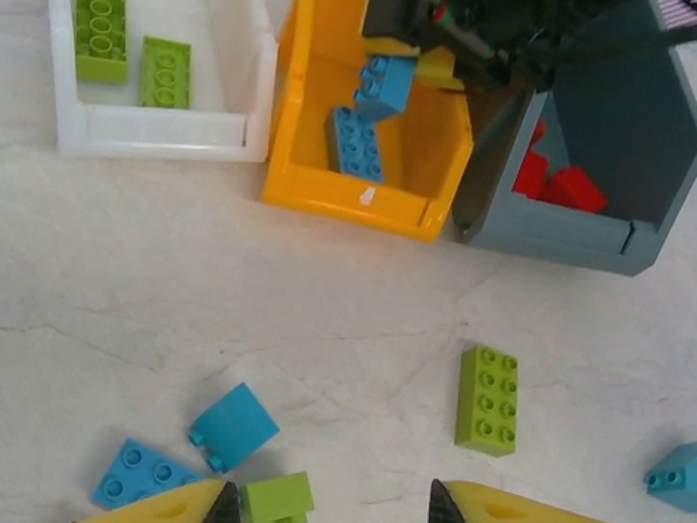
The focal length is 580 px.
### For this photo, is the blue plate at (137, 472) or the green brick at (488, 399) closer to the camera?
the blue plate

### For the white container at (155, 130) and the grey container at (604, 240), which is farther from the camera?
the grey container

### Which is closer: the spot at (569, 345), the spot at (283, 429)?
the spot at (283, 429)

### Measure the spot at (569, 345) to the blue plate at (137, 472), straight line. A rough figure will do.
~31 centimetres

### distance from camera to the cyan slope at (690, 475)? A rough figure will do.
~38 centimetres

